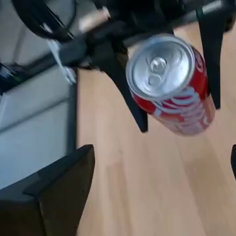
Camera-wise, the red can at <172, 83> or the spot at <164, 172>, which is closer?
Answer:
red can at <172, 83>
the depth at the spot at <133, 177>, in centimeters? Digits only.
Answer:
33.2
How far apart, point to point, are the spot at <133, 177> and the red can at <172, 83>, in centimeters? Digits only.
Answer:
21.2
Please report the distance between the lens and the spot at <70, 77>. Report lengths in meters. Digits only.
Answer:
0.564
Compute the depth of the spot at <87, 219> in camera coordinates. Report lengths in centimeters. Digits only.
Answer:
8.4
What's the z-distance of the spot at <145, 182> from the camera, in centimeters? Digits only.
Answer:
31.6
